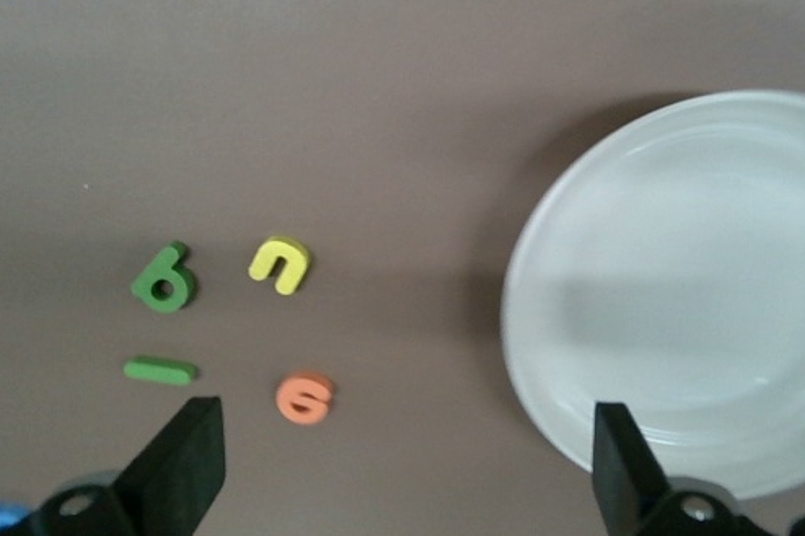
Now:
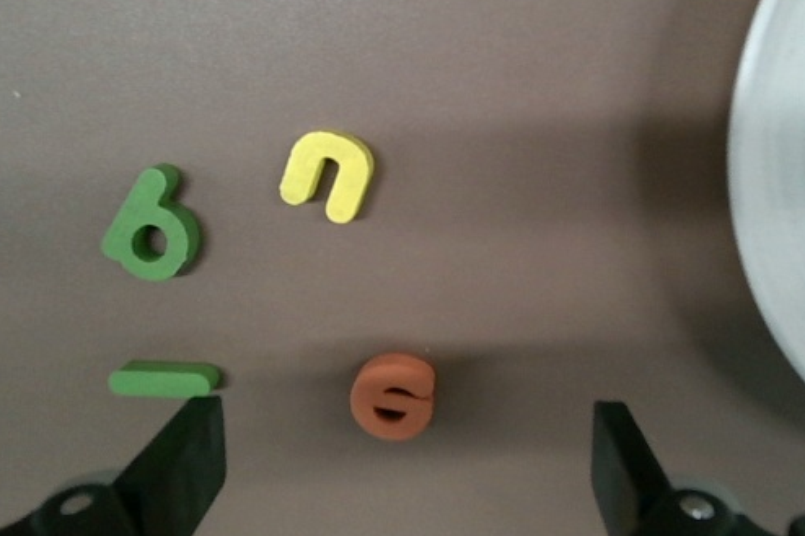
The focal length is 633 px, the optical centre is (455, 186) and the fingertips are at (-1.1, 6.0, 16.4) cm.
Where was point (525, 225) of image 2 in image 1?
[396, 312]
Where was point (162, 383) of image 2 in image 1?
[159, 373]
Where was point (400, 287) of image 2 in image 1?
[316, 334]
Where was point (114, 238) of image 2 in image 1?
[140, 284]
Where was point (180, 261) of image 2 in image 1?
[180, 302]
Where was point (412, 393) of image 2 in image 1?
[316, 397]
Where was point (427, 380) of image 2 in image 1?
[327, 391]
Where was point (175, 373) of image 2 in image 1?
[168, 368]
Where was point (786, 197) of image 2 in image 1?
[542, 335]
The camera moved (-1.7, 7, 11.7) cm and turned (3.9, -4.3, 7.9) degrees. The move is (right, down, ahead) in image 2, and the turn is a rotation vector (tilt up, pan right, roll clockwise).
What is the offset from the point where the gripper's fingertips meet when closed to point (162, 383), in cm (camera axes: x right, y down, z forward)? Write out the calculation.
Match in image 1: (159, 373)
Lens distortion: small
Corrected for the turn = (159, 373) rotated by (-3.9, 4.3, -7.9) degrees = (239, 450)
Parallax in x = 239 - 162 = 77 px
Pixels from centre = 239 - 455 = -216 px
Depth = (focal length * move right - pixels from centre * move ahead) / parallax = (633 * (-1.7) - (-216) * 11.7) / 77 = (-1076.1 - (-2527.2)) / 77 = 1451.1 / 77 = 18.8 cm
Right of the camera = (x - centre x) * depth / focal length = (162 - 455) * 18.8 / 633 = -8.7 cm
Down from the camera = (y - centre y) * depth / focal length = (383 - 186) * 18.8 / 633 = 5.9 cm
From the fingertips = (right, down, depth) - fingertips = (-8.7, 5.9, 18.8) - (-1.1, 6.0, 16.4) = (-7.6, -0.1, 2.4) cm
Between the fingers? no
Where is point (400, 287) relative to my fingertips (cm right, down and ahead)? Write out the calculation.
Match in image 1: (316, 334)
Lens distortion: small
Corrected for the turn = (316, 334) rotated by (-3.9, 4.3, -7.9) degrees = (387, 393)
Parallax in y = 393 - 287 = 106 px
Pixels from centre = 393 - 186 = 207 px
Depth = (focal length * move down - pixels from centre * move ahead) / parallax = (633 * 7 - 207 * 11.7) / 106 = (4431 - 2421.9) / 106 = 2009.1 / 106 = 19.0 cm
Right of the camera = (x - centre x) * depth / focal length = (400 - 455) * 19.0 / 633 = -1.7 cm
Down from the camera = (y - centre y) * depth / focal length = (287 - 186) * 19.0 / 633 = 3.0 cm
From the fingertips = (right, down, depth) - fingertips = (-1.7, 3.0, 19.0) - (-1.1, 6.0, 16.4) = (-0.6, -3.0, 2.6) cm
Between the fingers? no
